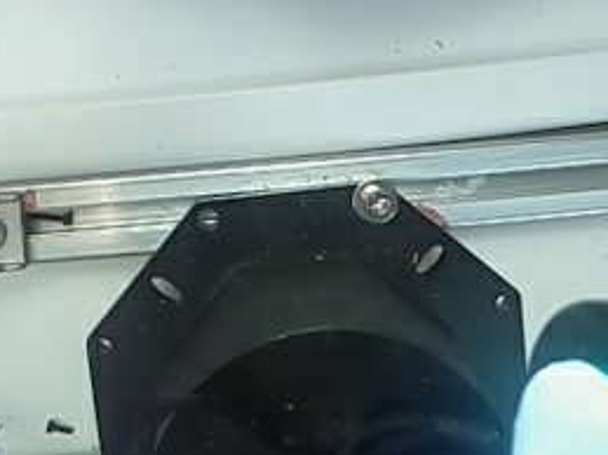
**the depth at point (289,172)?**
29.2 cm

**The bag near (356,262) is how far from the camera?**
I can't find the bag in this picture.

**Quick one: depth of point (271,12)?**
28.2 cm

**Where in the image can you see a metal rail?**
(130,219)

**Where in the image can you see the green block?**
There isn't a green block in this view.

